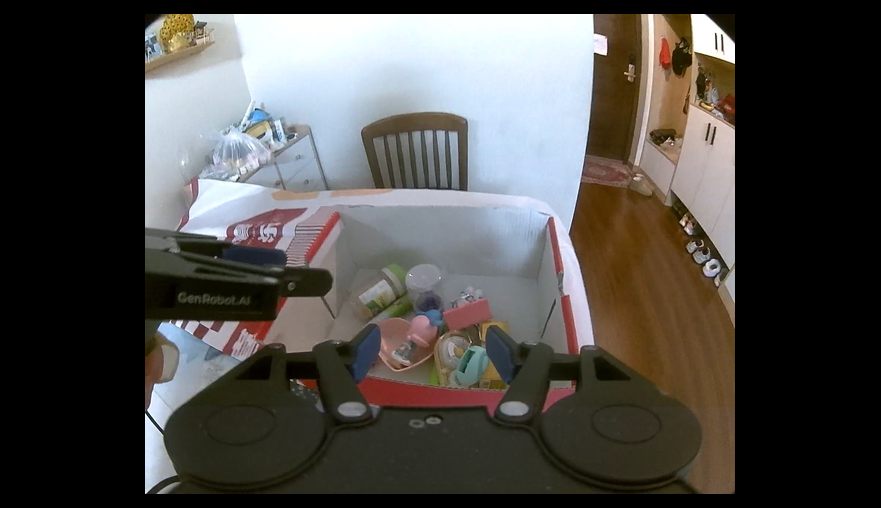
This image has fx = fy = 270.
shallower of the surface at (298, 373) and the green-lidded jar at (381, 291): The surface at (298, 373).
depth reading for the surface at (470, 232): 13.2 inches.
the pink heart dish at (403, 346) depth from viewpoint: 11.0 inches.
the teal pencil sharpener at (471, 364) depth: 9.4 inches.
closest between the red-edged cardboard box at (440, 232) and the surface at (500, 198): The red-edged cardboard box at (440, 232).
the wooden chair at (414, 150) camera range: 44.5 inches.
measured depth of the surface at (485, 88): 35.3 inches.
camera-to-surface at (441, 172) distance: 46.6 inches.
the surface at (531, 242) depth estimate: 12.8 inches.
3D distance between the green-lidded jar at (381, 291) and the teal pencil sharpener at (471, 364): 5.7 inches.
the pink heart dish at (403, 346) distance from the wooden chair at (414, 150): 40.9 inches.
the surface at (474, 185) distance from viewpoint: 47.9 inches.
